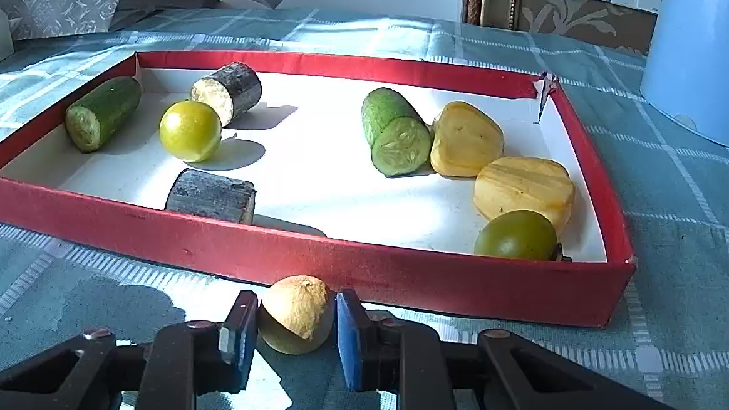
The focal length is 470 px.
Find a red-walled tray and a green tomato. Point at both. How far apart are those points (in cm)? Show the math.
Red-walled tray: pixel (580, 294), depth ~ 14.4 cm
Green tomato: pixel (190, 124), depth ~ 24.7 cm
Offset in the image plane ~ 17.6 cm
Depth offset = 24.7 - 14.4 = 10.3 cm
Straight-line distance = sqrt(offset in the image plane**2 + depth offset**2) = sqrt(17.6**2 + 10.3**2) = 20.4 cm
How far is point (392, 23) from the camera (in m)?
0.524
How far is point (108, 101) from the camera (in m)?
0.283
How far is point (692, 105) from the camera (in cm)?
29.9
